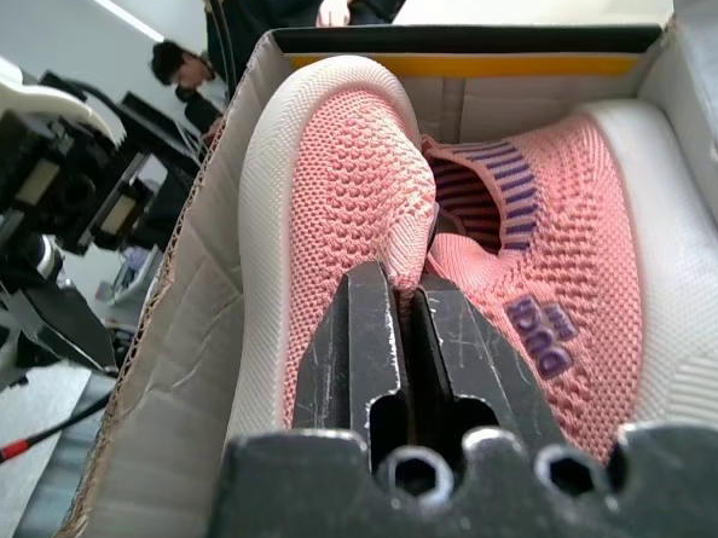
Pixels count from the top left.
Input: Give a pixel on a pink shoe, and its distance along the optical axis in m. Return JSON.
Output: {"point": [462, 239], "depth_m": 0.123}
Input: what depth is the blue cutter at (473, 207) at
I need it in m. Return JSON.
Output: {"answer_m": null}
Input: If I'm looking through this camera, how far away is the spot at (612, 439)? I need it in m. Return JSON.
Output: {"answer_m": 0.083}
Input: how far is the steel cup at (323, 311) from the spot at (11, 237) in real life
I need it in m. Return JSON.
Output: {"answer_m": null}
